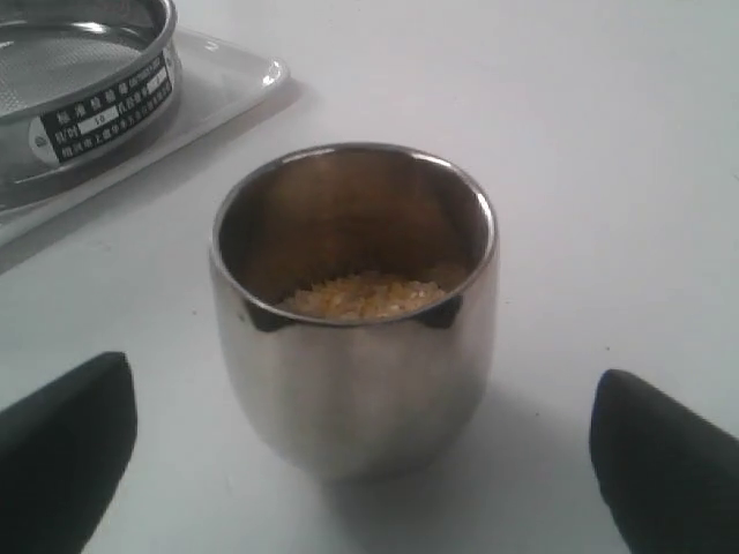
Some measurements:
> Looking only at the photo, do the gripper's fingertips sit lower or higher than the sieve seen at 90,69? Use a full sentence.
In the photo, the gripper's fingertips appear lower than the sieve seen at 90,69.
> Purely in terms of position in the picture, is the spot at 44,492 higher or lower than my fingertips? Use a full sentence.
The spot at 44,492 is lower in the picture.
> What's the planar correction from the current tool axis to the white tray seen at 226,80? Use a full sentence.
The alignment correction needed for the white tray seen at 226,80 in the gripper's own frame is 0.088 m to the left and 0.047 m up.
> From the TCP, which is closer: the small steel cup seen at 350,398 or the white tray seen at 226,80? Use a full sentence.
Of the white tray seen at 226,80 and the small steel cup seen at 350,398, the fingertips are closer to the small steel cup.
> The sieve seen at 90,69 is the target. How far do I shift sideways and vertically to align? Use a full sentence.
The end effector points straight at the sieve seen at 90,69 after shifting 0.177 m to the left and 0.053 m up.
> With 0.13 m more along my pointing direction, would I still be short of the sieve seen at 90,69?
Yes.
